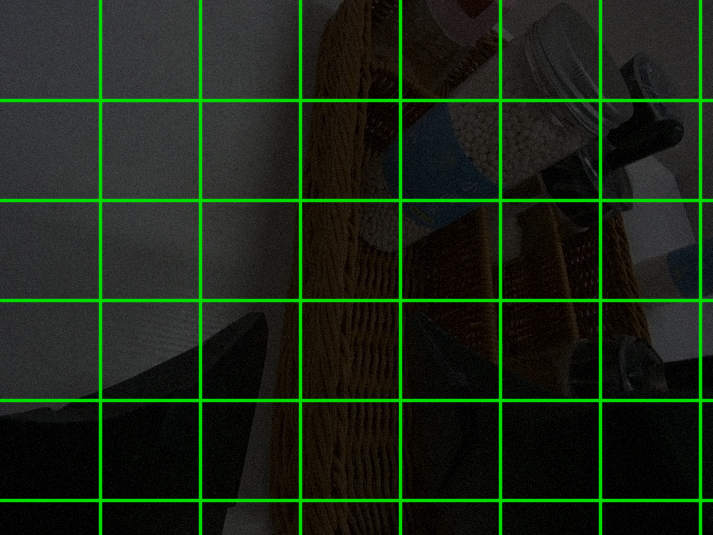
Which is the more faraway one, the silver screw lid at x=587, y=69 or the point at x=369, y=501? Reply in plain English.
From the camera's viewpoint, the farther of the silver screw lid at x=587, y=69 and the point at x=369, y=501 is the point at x=369, y=501.

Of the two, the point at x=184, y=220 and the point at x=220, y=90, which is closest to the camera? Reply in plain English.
Of the point at x=184, y=220 and the point at x=220, y=90, the lower depth value goes to the point at x=184, y=220.

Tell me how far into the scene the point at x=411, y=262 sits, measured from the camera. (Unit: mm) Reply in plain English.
The distance between the camera and the point at x=411, y=262 comes out to 297 millimetres.

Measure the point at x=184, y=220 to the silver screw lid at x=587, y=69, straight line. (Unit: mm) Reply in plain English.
The distance from the point at x=184, y=220 to the silver screw lid at x=587, y=69 is 194 millimetres.

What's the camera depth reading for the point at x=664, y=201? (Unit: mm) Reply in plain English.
Seen from the camera, the point at x=664, y=201 lies at a depth of 687 millimetres.

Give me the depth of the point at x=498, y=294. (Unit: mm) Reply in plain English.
The distance from the camera to the point at x=498, y=294 is 339 millimetres.

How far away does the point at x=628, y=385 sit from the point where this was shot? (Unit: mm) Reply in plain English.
The point at x=628, y=385 has a depth from the camera of 192 millimetres.

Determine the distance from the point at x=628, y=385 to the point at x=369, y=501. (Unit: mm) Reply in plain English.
The Euclidean distance from the point at x=628, y=385 to the point at x=369, y=501 measures 135 millimetres.

